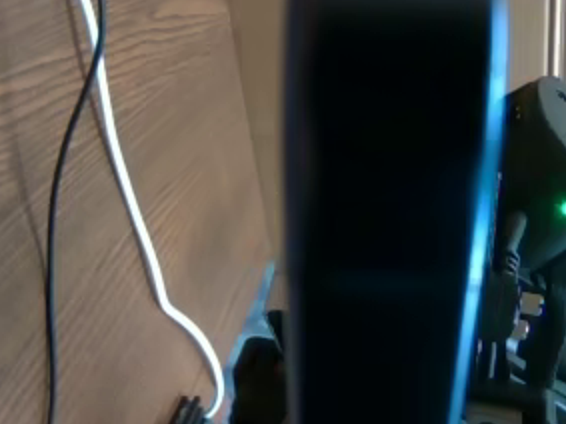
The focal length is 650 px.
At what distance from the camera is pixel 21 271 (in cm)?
44.6

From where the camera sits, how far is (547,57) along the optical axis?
82.4 cm

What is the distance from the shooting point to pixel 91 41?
54.3 cm

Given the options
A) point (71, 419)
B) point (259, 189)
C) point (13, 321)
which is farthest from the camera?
point (259, 189)

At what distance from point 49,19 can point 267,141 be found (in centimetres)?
52.9

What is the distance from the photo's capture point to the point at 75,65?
52.1 centimetres

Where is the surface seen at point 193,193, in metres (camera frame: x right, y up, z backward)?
(-0.098, 0.021, -0.738)

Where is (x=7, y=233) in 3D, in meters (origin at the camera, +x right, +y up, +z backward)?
(-0.176, -0.014, -0.432)

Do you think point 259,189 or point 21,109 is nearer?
point 21,109

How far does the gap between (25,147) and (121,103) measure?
0.148 meters

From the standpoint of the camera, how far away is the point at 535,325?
0.262 m

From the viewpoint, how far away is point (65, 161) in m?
0.502

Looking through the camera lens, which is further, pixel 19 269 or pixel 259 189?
pixel 259 189

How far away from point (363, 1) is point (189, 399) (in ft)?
2.274

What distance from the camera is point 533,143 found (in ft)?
0.715

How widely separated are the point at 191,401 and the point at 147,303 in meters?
0.134

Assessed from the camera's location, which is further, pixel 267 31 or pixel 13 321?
pixel 267 31

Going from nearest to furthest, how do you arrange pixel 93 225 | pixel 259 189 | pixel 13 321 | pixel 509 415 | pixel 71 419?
pixel 509 415
pixel 13 321
pixel 71 419
pixel 93 225
pixel 259 189

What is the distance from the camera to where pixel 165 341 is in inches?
25.54

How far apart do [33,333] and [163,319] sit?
201 millimetres

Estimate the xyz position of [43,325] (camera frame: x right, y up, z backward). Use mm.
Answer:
(-165, -78, -464)

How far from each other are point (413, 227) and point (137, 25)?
2.056ft

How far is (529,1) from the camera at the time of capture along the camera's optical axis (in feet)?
2.622
